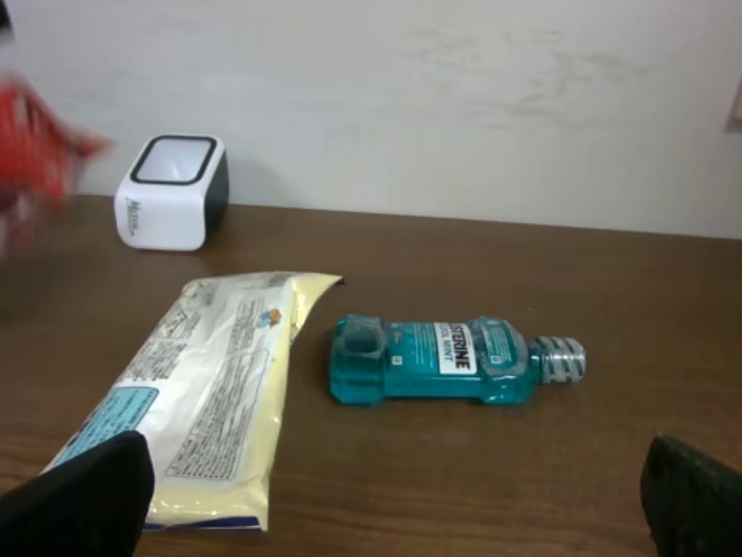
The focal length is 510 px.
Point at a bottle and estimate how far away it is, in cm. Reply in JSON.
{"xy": [473, 361], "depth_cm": 33.3}
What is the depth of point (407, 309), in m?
0.447
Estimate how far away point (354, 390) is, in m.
0.330
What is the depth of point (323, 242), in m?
0.554
